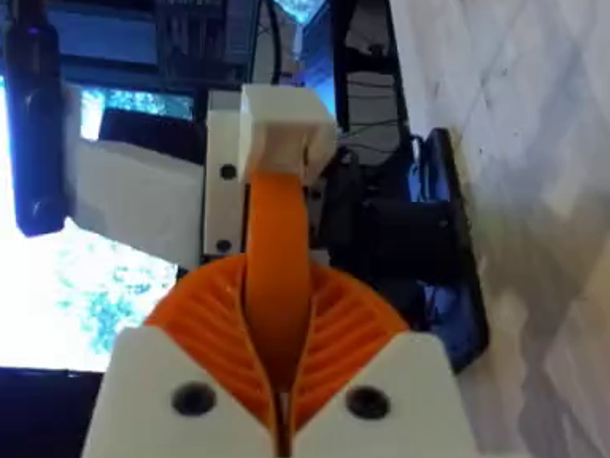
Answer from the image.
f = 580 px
In the real scene, the spot at pixel (396, 8) and the spot at pixel (528, 438) are separated by 517 mm, point to point.
The distance from the camera to the spot at pixel (396, 8) is 697 mm.
Of the spot at pixel (528, 438) and the spot at pixel (173, 3), the one nearer the lens is the spot at pixel (528, 438).
